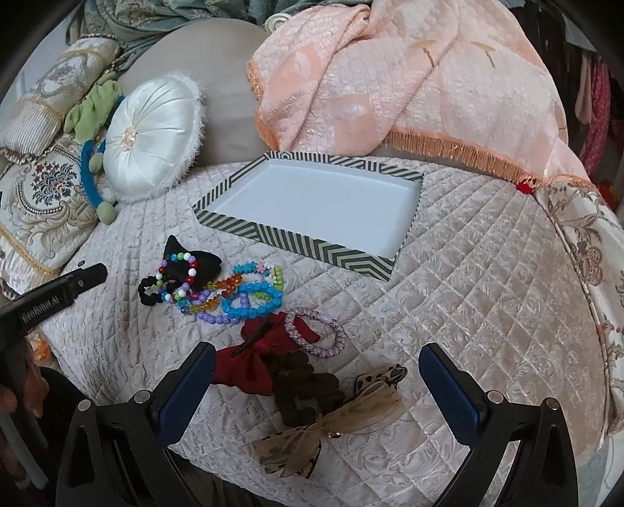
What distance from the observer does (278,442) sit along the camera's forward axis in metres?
0.150

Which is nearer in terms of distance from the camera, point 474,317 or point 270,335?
point 270,335

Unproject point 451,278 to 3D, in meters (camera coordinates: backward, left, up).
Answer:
(-0.258, -0.166, -0.002)

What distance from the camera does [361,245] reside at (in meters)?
0.303

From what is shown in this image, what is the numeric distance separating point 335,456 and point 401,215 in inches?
12.68

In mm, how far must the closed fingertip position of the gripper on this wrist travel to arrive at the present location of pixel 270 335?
74

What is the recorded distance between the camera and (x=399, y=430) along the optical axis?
16.5cm

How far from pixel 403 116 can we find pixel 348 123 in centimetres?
12.3

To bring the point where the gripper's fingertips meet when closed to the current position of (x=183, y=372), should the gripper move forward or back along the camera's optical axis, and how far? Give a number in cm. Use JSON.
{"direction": "back", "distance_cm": 5.2}

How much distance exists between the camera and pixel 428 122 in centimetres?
38.7

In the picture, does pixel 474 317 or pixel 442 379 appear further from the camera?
pixel 474 317

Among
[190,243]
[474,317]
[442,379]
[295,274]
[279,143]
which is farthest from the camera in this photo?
[279,143]

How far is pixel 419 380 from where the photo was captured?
0.188 meters

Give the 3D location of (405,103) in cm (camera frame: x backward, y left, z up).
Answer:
(-37.0, -18.7, 35.3)

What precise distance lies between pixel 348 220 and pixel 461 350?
228 millimetres

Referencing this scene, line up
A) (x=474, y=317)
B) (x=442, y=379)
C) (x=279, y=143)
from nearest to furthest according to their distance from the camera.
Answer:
(x=442, y=379)
(x=474, y=317)
(x=279, y=143)

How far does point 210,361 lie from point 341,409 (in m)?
0.103

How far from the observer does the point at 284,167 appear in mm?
469

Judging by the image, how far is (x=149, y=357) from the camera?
0.229 meters

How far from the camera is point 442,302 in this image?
0.238 metres

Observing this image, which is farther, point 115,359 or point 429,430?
point 115,359

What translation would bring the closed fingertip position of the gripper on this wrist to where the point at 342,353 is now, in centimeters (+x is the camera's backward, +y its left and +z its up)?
(-8.5, -2.5, -3.4)

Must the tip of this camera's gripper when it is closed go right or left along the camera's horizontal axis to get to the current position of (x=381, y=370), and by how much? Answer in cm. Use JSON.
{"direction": "right", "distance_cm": 5.6}

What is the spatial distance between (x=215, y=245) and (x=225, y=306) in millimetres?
134

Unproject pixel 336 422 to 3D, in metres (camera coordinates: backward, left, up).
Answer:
(-0.151, -0.016, -0.105)

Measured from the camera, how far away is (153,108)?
15.53 inches

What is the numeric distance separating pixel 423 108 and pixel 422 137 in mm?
67
